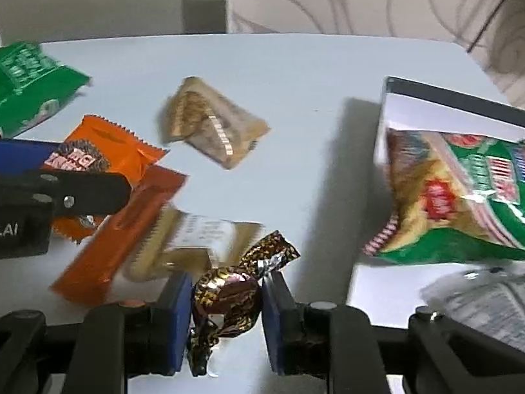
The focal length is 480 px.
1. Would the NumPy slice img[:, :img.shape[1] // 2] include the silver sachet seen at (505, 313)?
no
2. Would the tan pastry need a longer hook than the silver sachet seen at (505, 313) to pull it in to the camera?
yes
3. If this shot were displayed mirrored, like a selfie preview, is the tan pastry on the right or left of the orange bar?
left
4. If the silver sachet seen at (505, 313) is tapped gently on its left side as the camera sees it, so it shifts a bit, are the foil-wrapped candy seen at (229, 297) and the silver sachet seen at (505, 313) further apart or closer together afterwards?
further apart
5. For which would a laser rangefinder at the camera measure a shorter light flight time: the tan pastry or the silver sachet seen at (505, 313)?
the silver sachet
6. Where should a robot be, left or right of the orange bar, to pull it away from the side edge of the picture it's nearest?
right
